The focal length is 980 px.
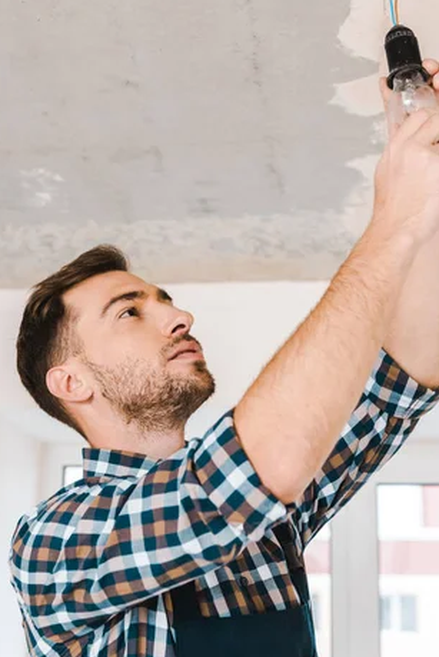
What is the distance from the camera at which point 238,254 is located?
243cm

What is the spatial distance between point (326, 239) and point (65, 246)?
64 centimetres

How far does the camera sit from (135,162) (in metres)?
1.99

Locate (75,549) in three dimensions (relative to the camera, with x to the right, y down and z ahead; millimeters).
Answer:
(-156, 238, 1062)

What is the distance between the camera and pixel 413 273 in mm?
1219

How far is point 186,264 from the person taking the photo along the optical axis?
2.50 meters

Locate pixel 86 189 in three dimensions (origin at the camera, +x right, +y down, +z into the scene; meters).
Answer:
(-0.29, -0.30, 2.12)

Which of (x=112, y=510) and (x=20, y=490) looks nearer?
(x=112, y=510)

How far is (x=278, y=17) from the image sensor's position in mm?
1521

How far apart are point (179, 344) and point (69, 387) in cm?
18

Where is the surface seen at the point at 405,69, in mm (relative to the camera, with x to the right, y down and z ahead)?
(185, -259, 964)

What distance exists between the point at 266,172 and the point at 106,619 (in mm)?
1139

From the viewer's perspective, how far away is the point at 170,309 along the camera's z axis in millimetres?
1512

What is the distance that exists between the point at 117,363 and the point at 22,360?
0.82 ft

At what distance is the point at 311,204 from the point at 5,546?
4.01 feet

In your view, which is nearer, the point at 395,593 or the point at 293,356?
the point at 293,356

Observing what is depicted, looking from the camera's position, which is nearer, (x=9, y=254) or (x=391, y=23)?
(x=391, y=23)

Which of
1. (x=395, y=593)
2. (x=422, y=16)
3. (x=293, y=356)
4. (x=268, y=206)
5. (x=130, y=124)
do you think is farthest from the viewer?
(x=395, y=593)

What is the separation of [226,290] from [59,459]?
754 millimetres

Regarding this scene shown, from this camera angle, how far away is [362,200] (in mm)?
2143

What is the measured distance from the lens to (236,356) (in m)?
2.52

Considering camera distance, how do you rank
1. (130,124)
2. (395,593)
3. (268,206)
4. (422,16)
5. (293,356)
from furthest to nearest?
(395,593), (268,206), (130,124), (422,16), (293,356)

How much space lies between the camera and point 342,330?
3.01 ft
